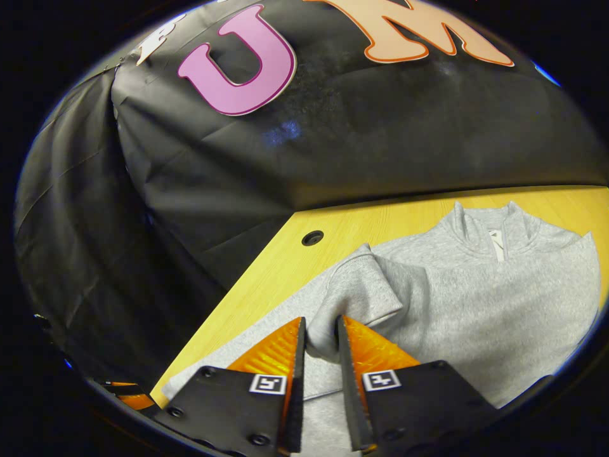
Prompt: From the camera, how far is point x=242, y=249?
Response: about 60.2 centimetres

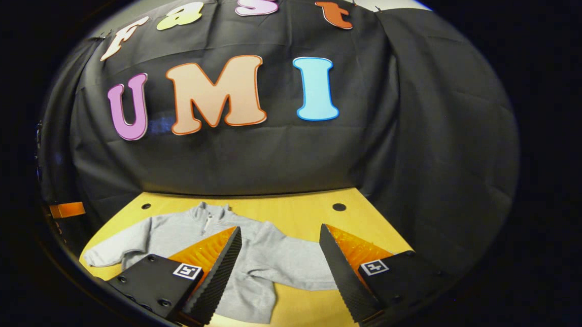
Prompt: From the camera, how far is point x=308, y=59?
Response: about 52.7 centimetres

